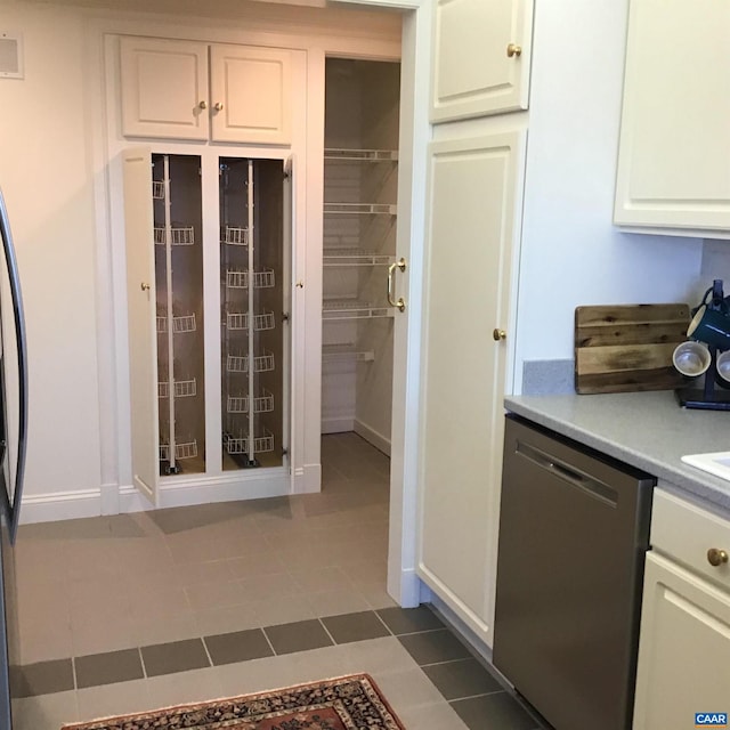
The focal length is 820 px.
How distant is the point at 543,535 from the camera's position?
209cm

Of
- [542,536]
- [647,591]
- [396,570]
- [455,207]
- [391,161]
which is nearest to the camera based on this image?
[647,591]

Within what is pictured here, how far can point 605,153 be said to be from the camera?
2266 millimetres

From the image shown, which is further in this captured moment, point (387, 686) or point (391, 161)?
point (391, 161)

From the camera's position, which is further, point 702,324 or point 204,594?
point 204,594

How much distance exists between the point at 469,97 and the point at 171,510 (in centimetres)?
239

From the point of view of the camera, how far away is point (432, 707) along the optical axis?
2.34 metres

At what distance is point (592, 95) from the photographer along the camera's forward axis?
7.27ft

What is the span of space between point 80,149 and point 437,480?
6.98ft

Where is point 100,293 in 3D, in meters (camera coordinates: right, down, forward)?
(-1.17, -0.32, 3.66)

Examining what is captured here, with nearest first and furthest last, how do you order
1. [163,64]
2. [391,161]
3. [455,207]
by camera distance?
[455,207] → [163,64] → [391,161]

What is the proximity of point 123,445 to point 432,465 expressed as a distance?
1717mm

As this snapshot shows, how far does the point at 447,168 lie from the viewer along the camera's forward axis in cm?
254

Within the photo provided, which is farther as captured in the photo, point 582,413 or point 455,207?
point 455,207

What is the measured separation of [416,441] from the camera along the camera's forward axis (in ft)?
9.25

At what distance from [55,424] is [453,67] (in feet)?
7.66

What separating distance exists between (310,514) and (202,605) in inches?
37.7

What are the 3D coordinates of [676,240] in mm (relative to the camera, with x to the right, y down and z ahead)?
(905, -362, 2391)

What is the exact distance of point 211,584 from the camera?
3.10m

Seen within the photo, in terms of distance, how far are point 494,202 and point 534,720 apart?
1.45 metres

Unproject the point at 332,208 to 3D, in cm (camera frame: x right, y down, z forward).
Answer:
(-20, -96, 506)

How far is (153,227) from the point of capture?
3457 millimetres

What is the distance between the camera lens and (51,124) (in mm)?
3477
